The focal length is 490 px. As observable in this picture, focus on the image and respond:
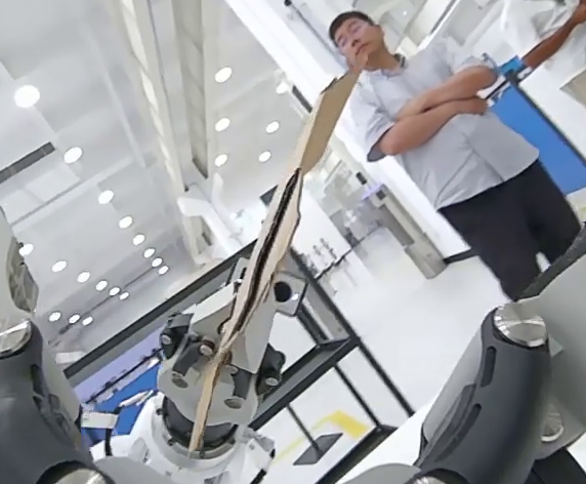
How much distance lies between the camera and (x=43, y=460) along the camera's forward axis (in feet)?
0.229

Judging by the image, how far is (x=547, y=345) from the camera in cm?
8.5

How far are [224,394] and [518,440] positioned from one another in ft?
0.934

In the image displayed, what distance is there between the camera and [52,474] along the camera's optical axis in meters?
0.070

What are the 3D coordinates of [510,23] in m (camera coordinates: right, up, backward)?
(1.212, 1.210, -2.659)

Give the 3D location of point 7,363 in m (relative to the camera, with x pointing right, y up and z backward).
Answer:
(-0.047, -0.020, -0.083)

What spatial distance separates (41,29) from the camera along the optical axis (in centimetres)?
337.7

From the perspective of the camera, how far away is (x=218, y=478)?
14.42 inches

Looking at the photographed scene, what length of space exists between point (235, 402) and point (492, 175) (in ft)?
4.745

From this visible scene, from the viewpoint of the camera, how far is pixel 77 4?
3.407m

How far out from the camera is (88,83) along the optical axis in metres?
4.070

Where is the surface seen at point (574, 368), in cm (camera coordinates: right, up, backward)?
(4.8, -2.2, -8.8)

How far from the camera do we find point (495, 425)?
0.075 metres

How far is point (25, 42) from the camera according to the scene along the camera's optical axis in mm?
3370
